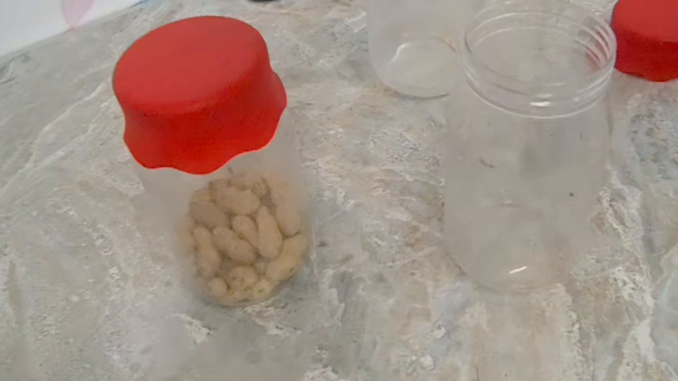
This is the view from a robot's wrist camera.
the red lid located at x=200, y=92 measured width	6.2 cm
